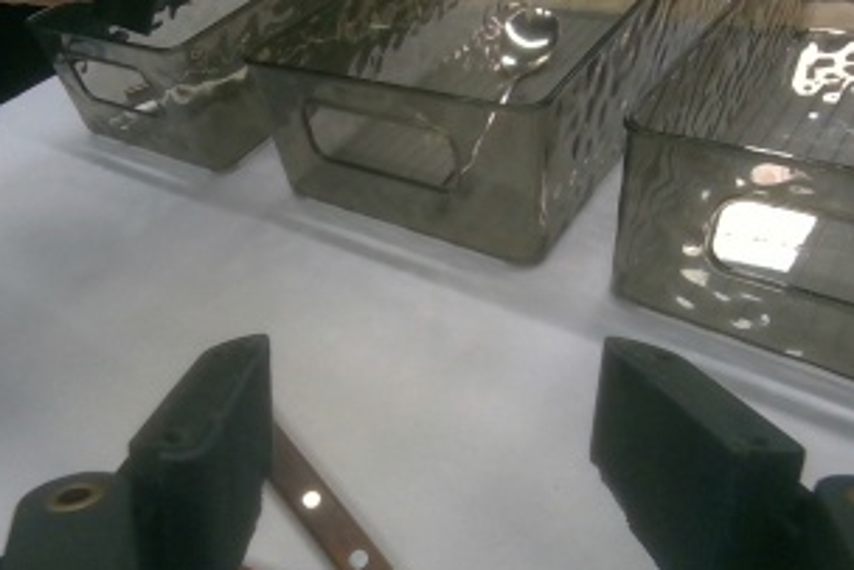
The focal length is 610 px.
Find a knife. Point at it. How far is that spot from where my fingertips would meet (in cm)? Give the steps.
Where the fingertips would meet: pixel (426, 373), depth ≈ 11.2 cm
Knife: pixel (363, 568), depth ≈ 18.2 cm
Ahead = object depth - fingertip depth = 18.2 - 11.2 = 7.0 cm
Right of the fingertips ≈ -1.3 cm
Down from the fingertips ≈ 6.2 cm
Straight-line distance = sqrt(ahead^2 + right^2 + down^2) = sqrt(7.0^2 + (-1.3)^2 + 6.2^2) = 9.4 cm
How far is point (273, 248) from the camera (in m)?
0.310
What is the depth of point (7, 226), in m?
0.370
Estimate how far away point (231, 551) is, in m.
0.078
